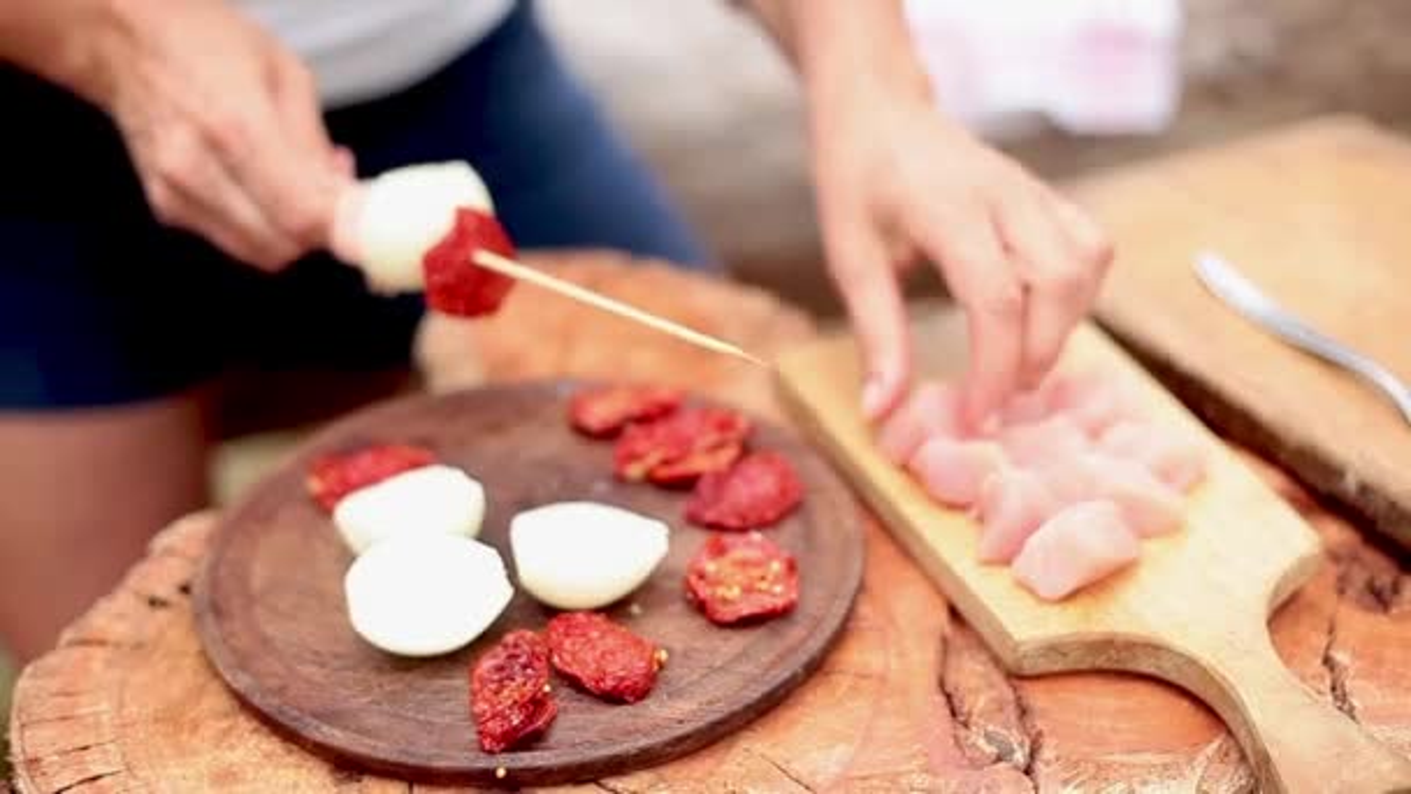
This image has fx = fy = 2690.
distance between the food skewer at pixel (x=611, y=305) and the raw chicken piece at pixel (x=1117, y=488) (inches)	7.6
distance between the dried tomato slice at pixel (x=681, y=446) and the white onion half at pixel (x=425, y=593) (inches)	5.5
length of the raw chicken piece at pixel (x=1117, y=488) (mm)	52
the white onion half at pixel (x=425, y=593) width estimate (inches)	2.2
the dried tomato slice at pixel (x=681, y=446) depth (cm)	100.7
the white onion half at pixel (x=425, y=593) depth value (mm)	908
